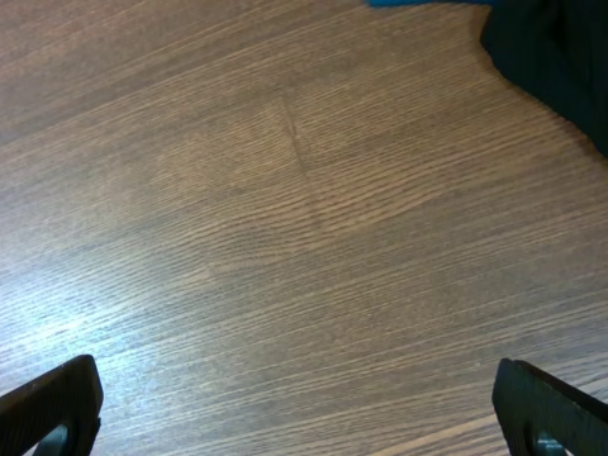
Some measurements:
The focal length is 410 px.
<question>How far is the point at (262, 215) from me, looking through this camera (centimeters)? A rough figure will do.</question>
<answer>About 26 centimeters</answer>
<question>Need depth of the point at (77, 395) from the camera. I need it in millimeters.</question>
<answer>About 85 millimeters</answer>
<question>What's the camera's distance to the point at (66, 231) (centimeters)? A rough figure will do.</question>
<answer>About 28 centimeters</answer>
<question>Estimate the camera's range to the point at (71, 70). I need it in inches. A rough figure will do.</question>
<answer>About 12 inches</answer>
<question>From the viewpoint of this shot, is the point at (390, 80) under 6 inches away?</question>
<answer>No</answer>
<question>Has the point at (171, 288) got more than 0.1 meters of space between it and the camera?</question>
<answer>Yes</answer>
